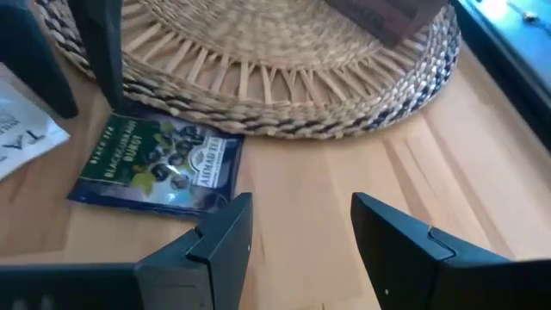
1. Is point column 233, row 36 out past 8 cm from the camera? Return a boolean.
True
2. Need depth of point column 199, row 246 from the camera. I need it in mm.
64
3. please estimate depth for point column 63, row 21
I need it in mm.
182
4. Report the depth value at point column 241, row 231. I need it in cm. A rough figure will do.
8
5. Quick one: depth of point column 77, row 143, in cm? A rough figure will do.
15
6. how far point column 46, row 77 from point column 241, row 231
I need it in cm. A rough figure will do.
11
